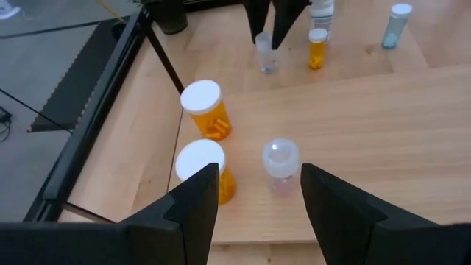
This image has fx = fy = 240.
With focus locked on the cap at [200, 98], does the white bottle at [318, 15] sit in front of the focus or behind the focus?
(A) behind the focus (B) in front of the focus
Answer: A
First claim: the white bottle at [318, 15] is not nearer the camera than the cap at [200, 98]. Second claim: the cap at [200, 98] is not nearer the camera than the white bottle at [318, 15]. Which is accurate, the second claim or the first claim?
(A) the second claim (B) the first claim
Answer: B
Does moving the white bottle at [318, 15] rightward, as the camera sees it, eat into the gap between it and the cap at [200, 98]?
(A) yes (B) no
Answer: B
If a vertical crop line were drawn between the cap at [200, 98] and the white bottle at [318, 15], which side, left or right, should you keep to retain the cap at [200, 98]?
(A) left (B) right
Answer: A
